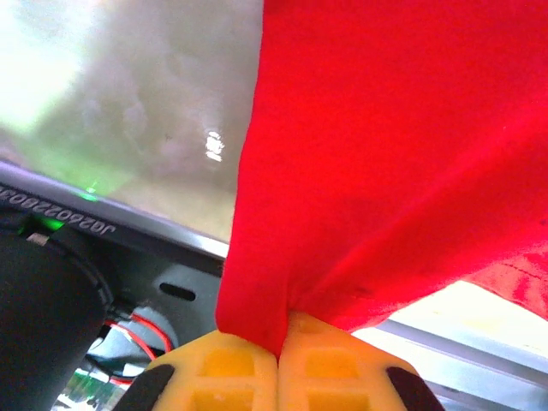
- Pixel (490,51) to the red t-shirt near (385,154), how far? (in cm) No need to be exact. Spell it out.
- Four centimetres.
- Find the depth of the red t-shirt near (385,154). (in cm) No need to be exact. Spell it out.
- Twelve centimetres.
- Estimate how far from the lens pixel (66,235) is. (in cm) No need to be exact. Spell it out.
- Thirteen centimetres.
- In the actual world, pixel (244,156) is how far from pixel (108,155)? (in cm) No need to be exact. Spell it out.
- Five centimetres.
